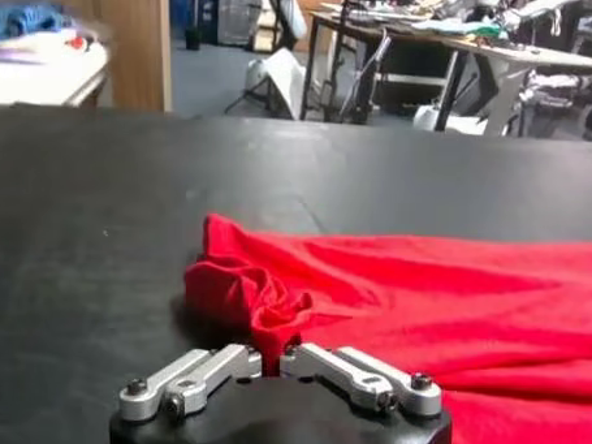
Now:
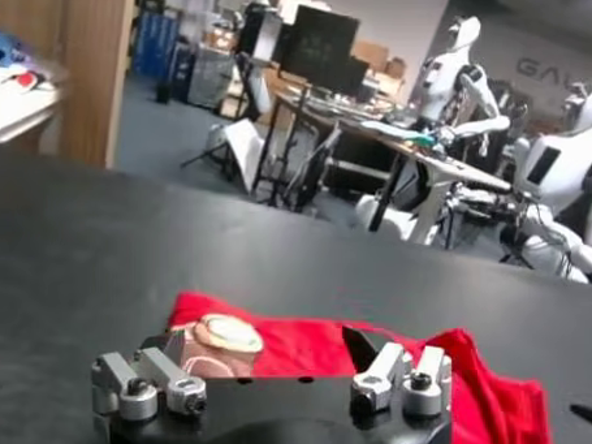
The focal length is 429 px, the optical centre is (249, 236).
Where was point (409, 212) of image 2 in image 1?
[474, 116]
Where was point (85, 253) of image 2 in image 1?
[194, 191]
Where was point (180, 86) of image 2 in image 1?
[208, 28]
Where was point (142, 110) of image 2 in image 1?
[175, 60]
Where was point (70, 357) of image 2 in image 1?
hidden
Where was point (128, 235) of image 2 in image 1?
[226, 169]
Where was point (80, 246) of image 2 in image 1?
[188, 186]
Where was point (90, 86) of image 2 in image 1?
[136, 39]
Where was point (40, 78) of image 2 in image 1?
[89, 40]
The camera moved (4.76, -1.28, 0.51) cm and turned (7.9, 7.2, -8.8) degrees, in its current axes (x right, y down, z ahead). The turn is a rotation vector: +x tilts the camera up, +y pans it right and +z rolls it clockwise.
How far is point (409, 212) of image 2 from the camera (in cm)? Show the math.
Match in image 1: (474, 116)
Lens distortion: small
With the camera's turn undone = (474, 116) rotated by (-7.9, -7.2, 8.8) degrees = (415, 211)
Shift in x = 415 - 409 = 6 px, too small to triangulate
Depth ~ 302.0 cm
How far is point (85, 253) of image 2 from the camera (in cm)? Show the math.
Match in image 1: (194, 191)
Lens distortion: small
With the camera's turn undone = (194, 191) rotated by (-7.9, -7.2, 8.8) degrees = (142, 238)
Shift in x = 142 - 85 = 57 px
Pixels from centre = 142 - 249 = -107 px
Depth = (focal length * move right - pixels from centre * move ahead) / shift = (429 * 4.76 - (-107) * 0.51) / 57 = (2042.04 - (-54.57)) / 57 = 2096.61 / 57 = 36.8 cm
